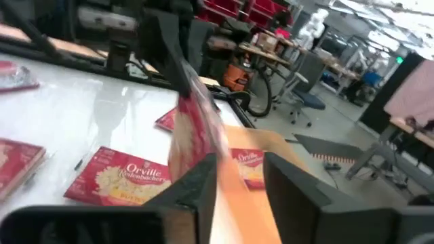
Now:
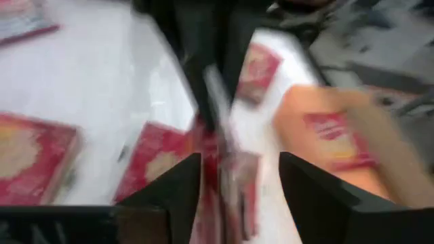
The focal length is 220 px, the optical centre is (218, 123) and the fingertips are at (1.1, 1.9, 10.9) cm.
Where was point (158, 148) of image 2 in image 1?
[108, 163]
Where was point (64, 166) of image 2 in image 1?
[28, 170]
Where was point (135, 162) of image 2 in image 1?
[88, 171]
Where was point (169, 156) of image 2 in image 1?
[116, 168]
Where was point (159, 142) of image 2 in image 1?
[110, 159]
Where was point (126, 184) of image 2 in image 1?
[77, 185]
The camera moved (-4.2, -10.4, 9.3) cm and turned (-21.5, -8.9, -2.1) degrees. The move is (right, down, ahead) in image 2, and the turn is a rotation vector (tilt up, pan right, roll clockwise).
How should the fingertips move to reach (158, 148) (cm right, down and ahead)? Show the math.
In image 1: (108, 163)
Lens distortion: small
With the camera's turn undone = (108, 163) rotated by (21.5, 8.9, 2.1) degrees = (148, 76)
Parallax in y = 76 - 148 = -72 px
Pixels from centre = 76 - 123 = -47 px
Depth = (focal length * move down - pixels from centre * move ahead) / parallax = (220 * (-10.4) - (-47) * 9.3) / (-72) = (-2288 - (-437.1)) / (-72) = -1850.9 / (-72) = 25.7 cm
Right of the camera = (x - centre x) * depth / focal length = (158 - 218) * 25.7 / 220 = -7.0 cm
Down from the camera = (y - centre y) * depth / focal length = (148 - 123) * 25.7 / 220 = 2.9 cm
From the fingertips = (right, down, depth) - fingertips = (-7.0, 2.9, 25.7) - (1.1, 1.9, 10.9) = (-8.1, 1.0, 14.8) cm
Between the fingers? no
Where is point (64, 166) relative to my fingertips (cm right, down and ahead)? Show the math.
In image 1: (28, 170)
Lens distortion: small
With the camera's turn undone = (28, 170) rotated by (21.5, 8.9, 2.1) degrees = (81, 80)
Parallax in y = 80 - 166 = -86 px
Pixels from centre = 80 - 123 = -43 px
Depth = (focal length * move down - pixels from centre * move ahead) / parallax = (220 * (-10.4) - (-43) * 9.3) / (-86) = (-2288 - (-399.9)) / (-86) = -1888.1 / (-86) = 22.0 cm
Right of the camera ≈ -15.6 cm
Down from the camera ≈ 4.4 cm
From the fingertips = (right, down, depth) - fingertips = (-15.6, 4.4, 22.0) - (1.1, 1.9, 10.9) = (-16.7, 2.5, 11.1) cm
Between the fingers? no
